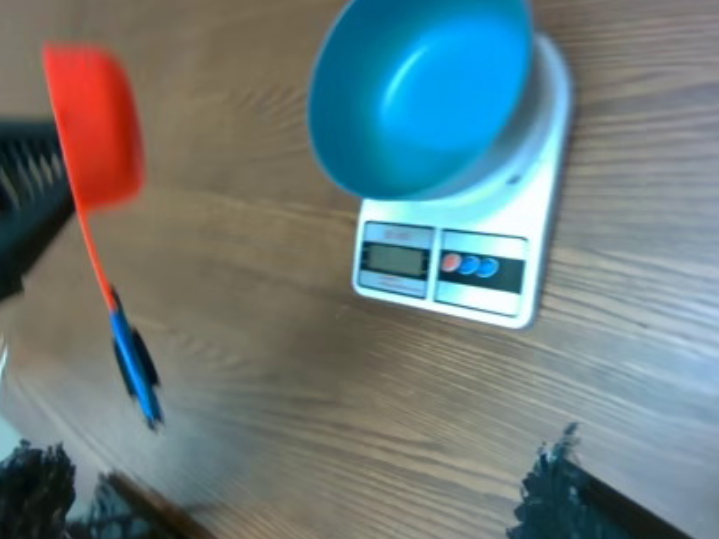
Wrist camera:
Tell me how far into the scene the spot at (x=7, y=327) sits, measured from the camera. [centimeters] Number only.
95.1
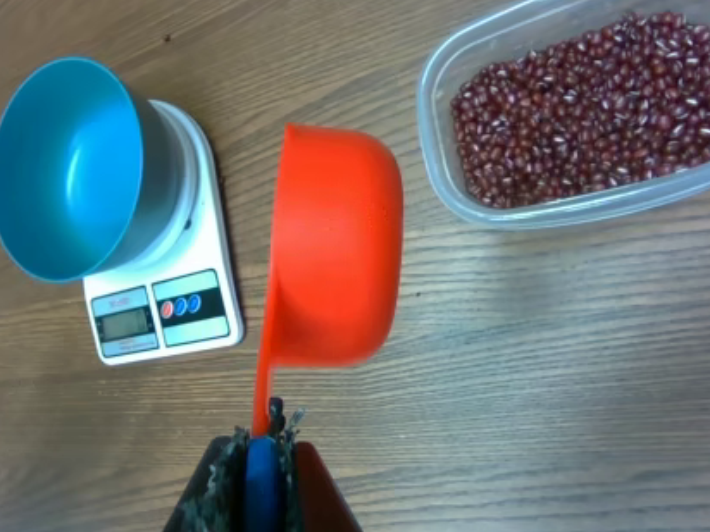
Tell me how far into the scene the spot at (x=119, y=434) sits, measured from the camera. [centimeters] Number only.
49.0
